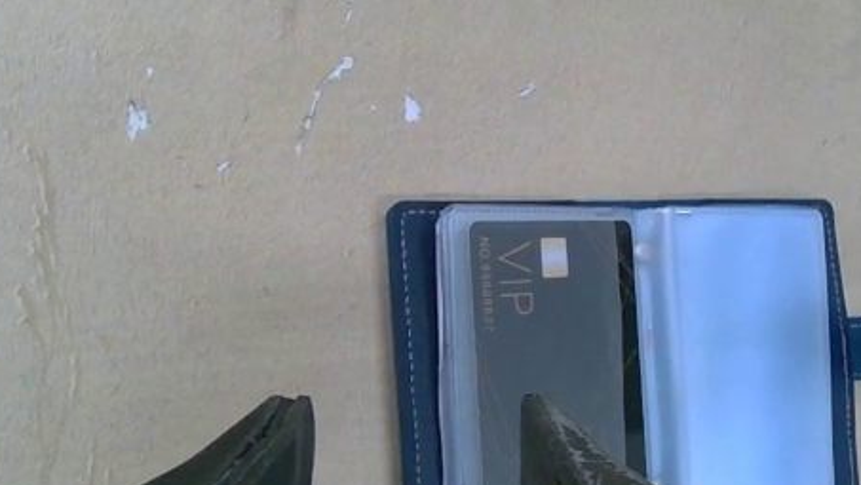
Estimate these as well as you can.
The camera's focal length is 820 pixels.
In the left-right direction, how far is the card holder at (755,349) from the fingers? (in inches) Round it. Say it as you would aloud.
right: four inches
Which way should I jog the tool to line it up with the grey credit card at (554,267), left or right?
right
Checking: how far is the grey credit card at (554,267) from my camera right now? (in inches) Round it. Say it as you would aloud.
nine inches
